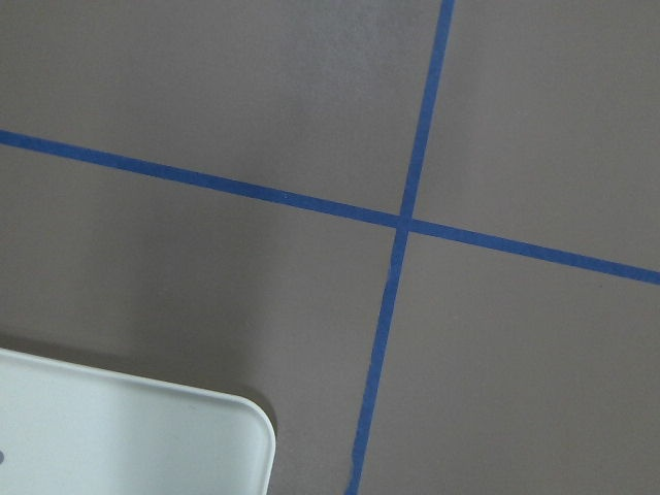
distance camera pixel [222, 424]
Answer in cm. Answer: around 35.2 centimetres
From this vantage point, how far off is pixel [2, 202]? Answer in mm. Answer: around 349 millimetres
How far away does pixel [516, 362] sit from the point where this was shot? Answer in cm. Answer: around 37.2 centimetres
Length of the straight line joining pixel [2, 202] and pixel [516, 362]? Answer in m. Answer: around 0.406 metres
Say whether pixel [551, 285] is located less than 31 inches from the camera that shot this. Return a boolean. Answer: true
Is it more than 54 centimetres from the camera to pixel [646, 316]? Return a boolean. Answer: false
